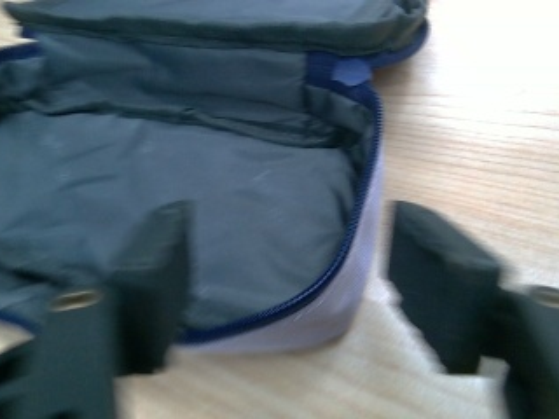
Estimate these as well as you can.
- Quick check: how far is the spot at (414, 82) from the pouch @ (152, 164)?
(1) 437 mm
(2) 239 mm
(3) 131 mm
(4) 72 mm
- 3
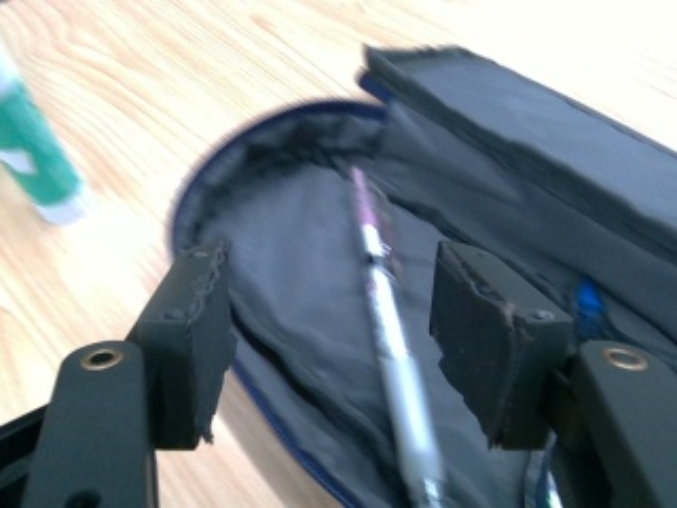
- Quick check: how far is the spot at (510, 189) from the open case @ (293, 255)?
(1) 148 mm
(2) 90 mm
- 2
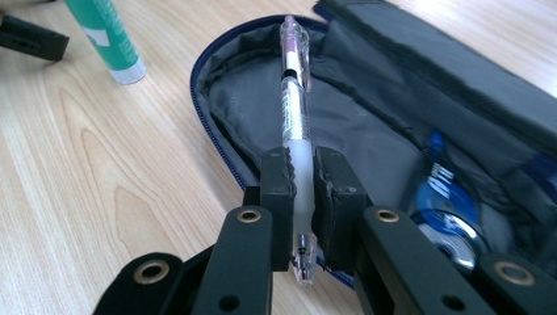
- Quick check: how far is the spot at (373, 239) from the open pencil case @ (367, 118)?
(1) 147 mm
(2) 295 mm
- 1
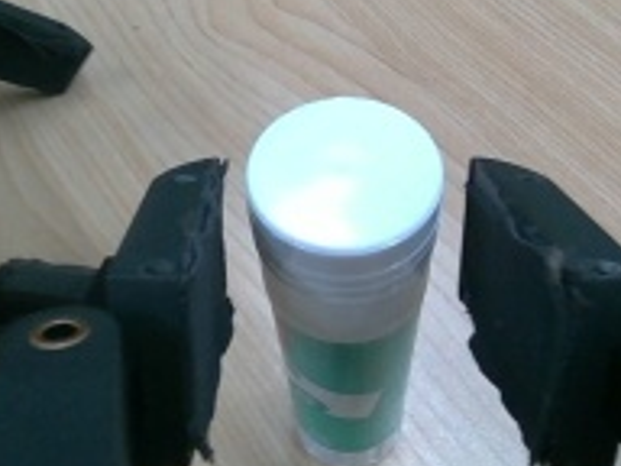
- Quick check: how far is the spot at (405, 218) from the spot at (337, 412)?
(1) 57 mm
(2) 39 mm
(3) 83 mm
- 1
